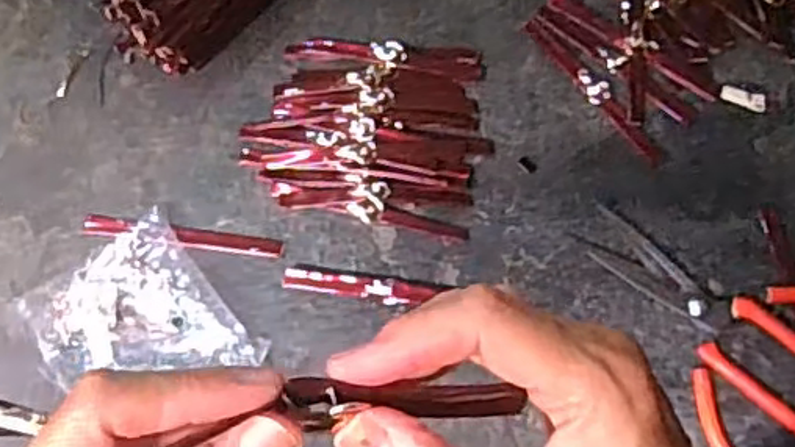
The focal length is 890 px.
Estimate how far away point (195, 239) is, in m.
0.639
